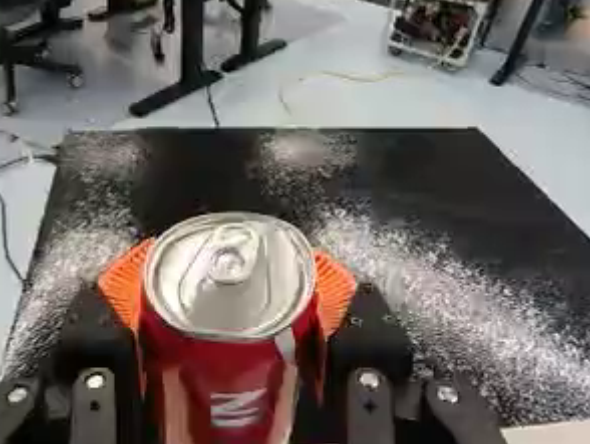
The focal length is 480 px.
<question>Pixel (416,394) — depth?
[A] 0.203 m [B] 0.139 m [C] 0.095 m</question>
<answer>[B] 0.139 m</answer>
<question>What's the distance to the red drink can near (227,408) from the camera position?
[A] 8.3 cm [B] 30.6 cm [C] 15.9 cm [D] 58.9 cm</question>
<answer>[C] 15.9 cm</answer>
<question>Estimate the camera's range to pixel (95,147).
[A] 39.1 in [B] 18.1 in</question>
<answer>[B] 18.1 in</answer>
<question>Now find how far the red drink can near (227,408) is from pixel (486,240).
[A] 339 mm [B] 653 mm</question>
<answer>[A] 339 mm</answer>
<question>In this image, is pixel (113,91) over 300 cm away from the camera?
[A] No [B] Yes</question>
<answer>[A] No</answer>
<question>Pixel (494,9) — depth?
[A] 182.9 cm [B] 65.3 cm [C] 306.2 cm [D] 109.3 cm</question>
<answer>[C] 306.2 cm</answer>
